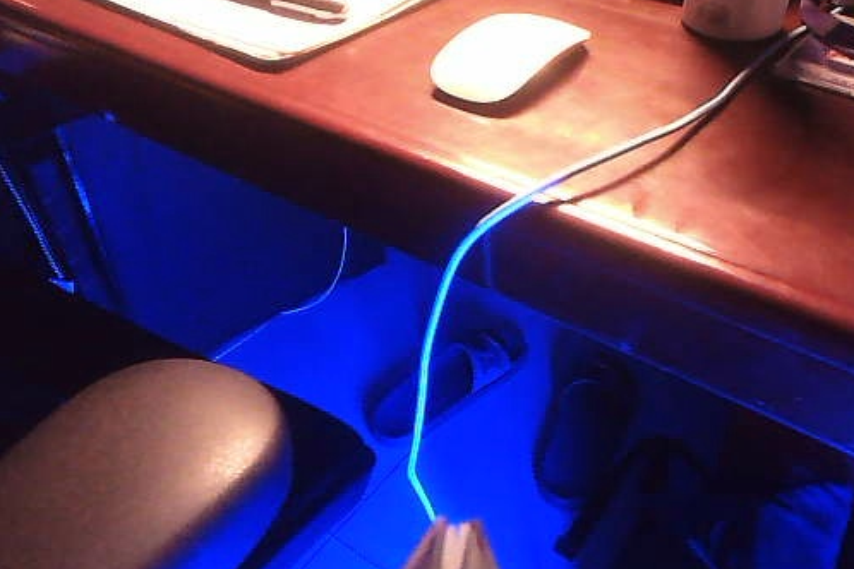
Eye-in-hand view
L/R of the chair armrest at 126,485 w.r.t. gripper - left
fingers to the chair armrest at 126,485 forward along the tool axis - 0.133 meters
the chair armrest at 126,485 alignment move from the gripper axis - left 0.137 meters, then down 0.139 meters
